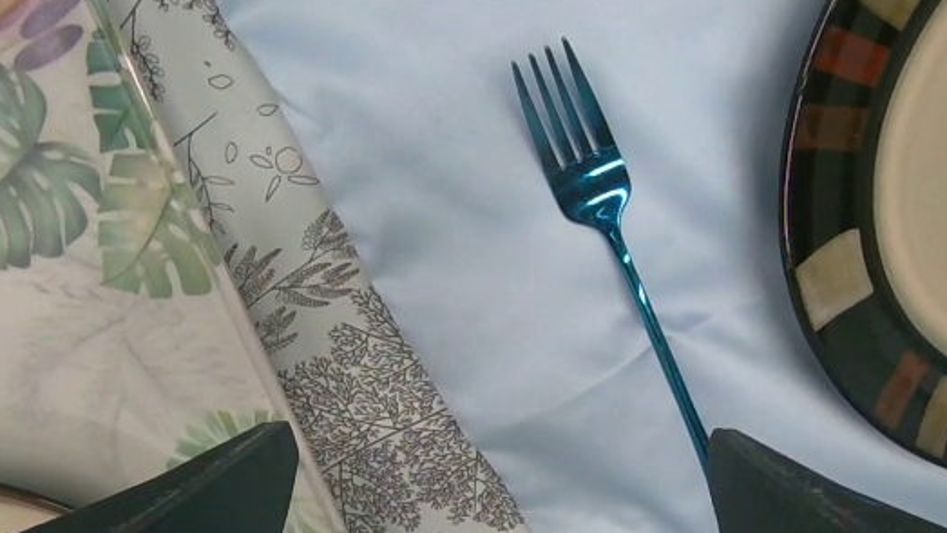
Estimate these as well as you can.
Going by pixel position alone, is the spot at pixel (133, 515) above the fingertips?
No
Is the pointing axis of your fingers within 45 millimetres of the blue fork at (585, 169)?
Yes
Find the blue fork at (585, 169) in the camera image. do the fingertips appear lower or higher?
Lower
